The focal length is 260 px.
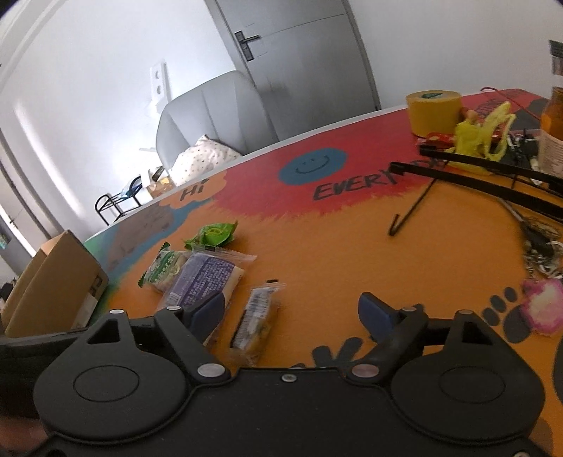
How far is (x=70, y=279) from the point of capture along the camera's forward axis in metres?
0.246

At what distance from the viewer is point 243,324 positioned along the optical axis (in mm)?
170

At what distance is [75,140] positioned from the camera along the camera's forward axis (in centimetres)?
168.9

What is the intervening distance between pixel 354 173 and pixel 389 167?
0.042 m

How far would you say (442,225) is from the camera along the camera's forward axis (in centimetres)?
19.2

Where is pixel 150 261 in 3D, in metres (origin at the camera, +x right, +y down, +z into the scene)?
(-0.189, 0.039, 0.319)

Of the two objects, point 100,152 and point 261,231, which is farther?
point 100,152

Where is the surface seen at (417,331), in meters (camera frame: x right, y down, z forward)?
(0.042, 0.033, 0.074)

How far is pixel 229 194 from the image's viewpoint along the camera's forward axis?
37.1cm

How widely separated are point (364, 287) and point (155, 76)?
6.572 ft

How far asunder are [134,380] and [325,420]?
43mm

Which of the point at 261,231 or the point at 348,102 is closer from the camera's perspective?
the point at 261,231

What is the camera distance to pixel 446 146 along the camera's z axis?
0.853 feet

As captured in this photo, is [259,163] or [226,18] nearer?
[259,163]

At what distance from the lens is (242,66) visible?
151.8 centimetres

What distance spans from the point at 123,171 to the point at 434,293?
2445 millimetres

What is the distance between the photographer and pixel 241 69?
1534 mm
